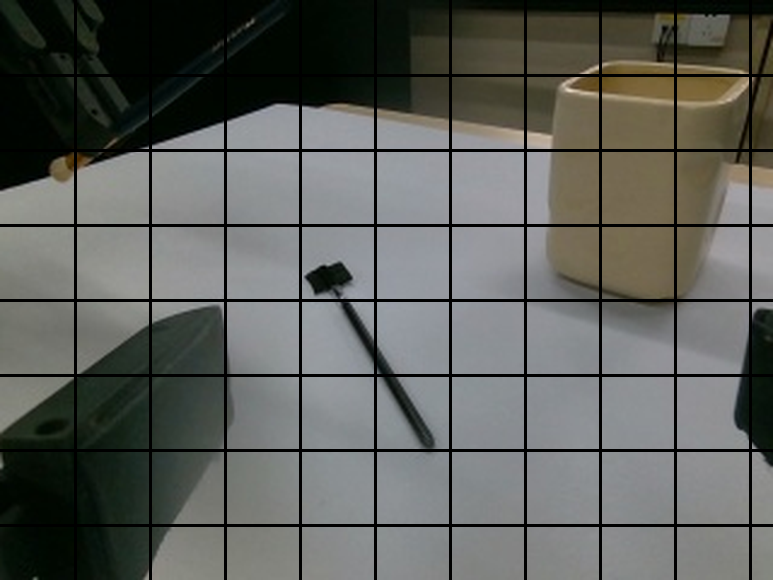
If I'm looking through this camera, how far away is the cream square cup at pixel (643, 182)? 25.1 centimetres.
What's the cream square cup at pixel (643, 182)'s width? 8.7 centimetres.
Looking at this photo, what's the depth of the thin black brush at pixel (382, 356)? 26.2 centimetres.
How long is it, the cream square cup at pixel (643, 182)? 13.3 centimetres.
